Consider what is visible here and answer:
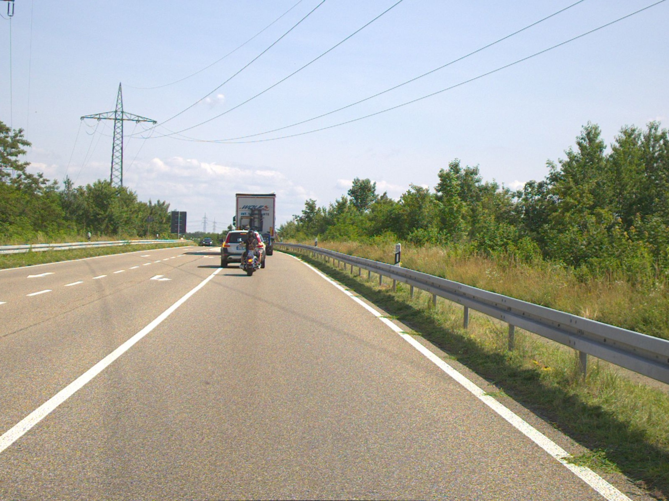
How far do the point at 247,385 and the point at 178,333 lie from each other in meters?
6.98

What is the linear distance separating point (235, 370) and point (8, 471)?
670 centimetres

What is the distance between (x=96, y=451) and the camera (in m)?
9.60

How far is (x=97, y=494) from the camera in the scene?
27.0ft

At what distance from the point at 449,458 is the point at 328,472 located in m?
1.08

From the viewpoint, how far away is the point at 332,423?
11.3 metres

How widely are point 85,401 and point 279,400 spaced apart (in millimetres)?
1700

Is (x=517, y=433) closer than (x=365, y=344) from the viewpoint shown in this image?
Yes

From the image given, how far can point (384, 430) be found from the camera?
35.8 feet

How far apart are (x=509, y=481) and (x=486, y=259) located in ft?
119

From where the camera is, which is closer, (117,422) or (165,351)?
(117,422)

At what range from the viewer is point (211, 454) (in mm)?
9668

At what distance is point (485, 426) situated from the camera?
11.2 meters

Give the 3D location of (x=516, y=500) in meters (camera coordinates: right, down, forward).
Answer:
(1.03, 1.42, 8.17)

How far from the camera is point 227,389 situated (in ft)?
44.4

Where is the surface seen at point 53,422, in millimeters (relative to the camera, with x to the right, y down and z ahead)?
(-2157, 1317, 10967)

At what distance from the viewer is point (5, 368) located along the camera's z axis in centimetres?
1506

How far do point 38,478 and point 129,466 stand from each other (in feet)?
2.37

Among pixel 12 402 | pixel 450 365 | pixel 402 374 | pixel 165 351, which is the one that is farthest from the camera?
pixel 165 351

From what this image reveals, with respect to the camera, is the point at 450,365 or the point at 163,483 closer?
the point at 163,483

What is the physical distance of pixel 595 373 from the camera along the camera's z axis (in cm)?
1339

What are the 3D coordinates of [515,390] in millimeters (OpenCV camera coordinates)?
(1739, 1336, 13823)

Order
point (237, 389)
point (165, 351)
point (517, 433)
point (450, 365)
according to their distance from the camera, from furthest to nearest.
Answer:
point (165, 351) > point (450, 365) > point (237, 389) > point (517, 433)
